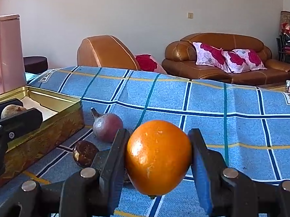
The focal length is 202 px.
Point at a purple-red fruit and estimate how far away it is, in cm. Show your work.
Position in the image: (107, 127)
Edge pixels: (100, 141), (108, 112)
Apparent size = √((108 − 100)² + (141 − 112)²) = 30 px
Physical size ≈ 4.6 cm
Distance = focal length × physical size ÷ apparent size = 202 × 4.6 ÷ 30 = 31.0 cm
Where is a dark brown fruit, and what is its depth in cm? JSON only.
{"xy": [84, 153], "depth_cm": 24.0}
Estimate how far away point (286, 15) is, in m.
3.576
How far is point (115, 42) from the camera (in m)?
1.517
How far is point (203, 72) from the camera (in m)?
2.187
